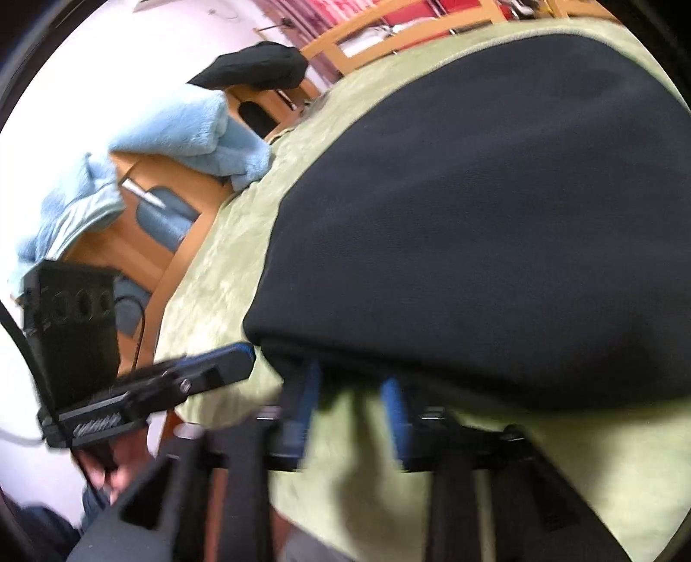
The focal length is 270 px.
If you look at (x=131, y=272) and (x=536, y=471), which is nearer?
(x=536, y=471)

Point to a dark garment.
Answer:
[255,65]

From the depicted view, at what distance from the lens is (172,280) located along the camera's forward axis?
551 mm

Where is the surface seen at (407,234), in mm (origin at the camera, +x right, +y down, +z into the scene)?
(21, -23, 98)

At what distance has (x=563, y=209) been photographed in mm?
63

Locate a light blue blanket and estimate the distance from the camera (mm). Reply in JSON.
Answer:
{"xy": [190, 130], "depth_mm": 457}

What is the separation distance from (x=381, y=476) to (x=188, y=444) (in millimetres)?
100

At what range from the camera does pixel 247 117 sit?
764mm

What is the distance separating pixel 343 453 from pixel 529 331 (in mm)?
122

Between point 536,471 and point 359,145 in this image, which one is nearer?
point 536,471

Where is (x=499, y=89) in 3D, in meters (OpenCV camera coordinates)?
(0.085, -0.117, 0.100)

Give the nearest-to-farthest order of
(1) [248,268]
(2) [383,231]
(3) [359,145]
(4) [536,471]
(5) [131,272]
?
(4) [536,471], (2) [383,231], (3) [359,145], (1) [248,268], (5) [131,272]

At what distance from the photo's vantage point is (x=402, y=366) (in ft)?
0.31

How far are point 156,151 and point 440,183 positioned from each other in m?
0.70

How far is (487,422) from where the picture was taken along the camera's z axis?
0.10 meters

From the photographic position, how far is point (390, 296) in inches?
3.68

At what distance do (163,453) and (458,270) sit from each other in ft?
0.36

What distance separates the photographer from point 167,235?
0.56 meters

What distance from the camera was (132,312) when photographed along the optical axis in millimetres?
484
